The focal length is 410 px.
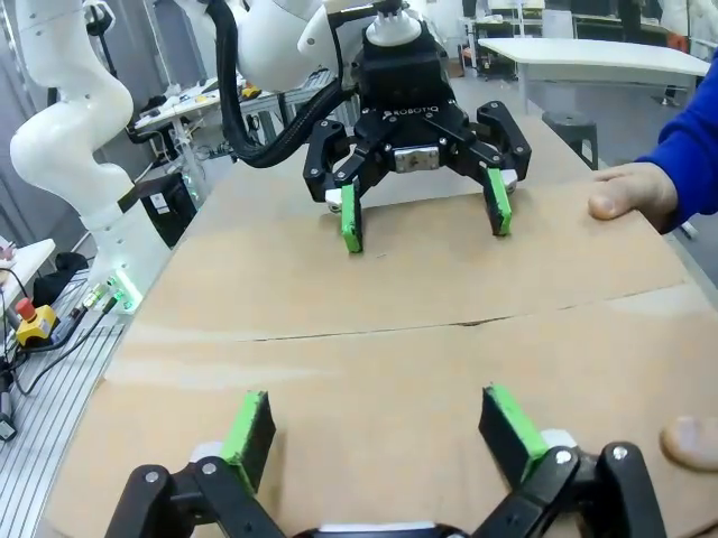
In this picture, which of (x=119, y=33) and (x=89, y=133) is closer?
(x=89, y=133)

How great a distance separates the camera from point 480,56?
11.680 ft

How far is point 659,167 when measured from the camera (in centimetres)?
25.1

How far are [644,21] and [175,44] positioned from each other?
5.638 metres

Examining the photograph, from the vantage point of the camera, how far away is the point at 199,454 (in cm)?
10.4

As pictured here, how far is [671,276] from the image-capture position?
6.62 inches

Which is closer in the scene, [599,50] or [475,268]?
[475,268]

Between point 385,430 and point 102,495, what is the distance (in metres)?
0.126

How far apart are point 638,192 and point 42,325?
96.0 centimetres

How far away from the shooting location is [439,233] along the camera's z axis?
0.250 meters

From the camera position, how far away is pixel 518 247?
23.1 cm

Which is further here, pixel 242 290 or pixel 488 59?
pixel 488 59

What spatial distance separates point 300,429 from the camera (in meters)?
0.149

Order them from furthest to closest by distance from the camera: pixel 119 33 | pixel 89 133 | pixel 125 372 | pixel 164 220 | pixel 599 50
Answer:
1. pixel 119 33
2. pixel 164 220
3. pixel 599 50
4. pixel 89 133
5. pixel 125 372

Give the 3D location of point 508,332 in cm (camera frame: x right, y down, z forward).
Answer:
(6.5, 2.3, 16.8)

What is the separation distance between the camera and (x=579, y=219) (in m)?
0.240

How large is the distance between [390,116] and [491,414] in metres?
0.219

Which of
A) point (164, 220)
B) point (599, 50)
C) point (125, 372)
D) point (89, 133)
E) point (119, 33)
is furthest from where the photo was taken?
point (119, 33)

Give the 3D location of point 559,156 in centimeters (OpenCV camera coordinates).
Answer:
(29.4, -18.2, 53.3)

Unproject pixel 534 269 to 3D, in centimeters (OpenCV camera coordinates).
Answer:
(8.9, -0.5, 19.6)

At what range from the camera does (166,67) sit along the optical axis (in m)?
3.372

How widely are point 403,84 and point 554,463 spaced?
0.247 m

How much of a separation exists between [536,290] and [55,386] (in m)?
0.752
